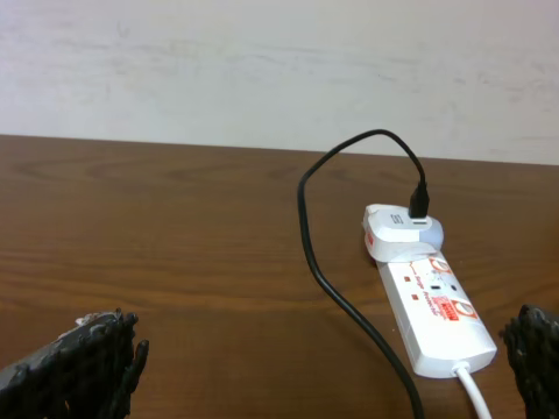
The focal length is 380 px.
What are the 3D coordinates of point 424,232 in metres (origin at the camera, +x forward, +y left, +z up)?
(0.333, -0.132, -0.021)

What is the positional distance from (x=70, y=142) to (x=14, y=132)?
85 mm

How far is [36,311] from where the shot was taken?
0.316 metres

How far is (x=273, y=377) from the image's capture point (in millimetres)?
268

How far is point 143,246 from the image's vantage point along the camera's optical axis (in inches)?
15.41

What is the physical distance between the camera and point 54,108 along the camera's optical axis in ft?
1.927

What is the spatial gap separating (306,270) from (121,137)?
1.325ft

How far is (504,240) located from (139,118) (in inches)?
21.16

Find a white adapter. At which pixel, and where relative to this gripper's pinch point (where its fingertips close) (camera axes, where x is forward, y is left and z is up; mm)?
(398, 231), offset (239, -100, 15)

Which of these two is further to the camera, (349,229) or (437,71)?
(437,71)

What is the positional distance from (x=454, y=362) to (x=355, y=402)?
7.6 cm

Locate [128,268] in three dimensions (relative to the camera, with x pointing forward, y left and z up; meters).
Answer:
(0.362, 0.138, -0.054)

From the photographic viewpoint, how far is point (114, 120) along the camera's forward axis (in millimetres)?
597

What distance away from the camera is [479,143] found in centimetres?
61.6

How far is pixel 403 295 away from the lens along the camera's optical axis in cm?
30.8

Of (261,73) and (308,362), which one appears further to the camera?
(261,73)

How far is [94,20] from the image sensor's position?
20.67 inches

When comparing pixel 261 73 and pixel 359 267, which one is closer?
pixel 359 267
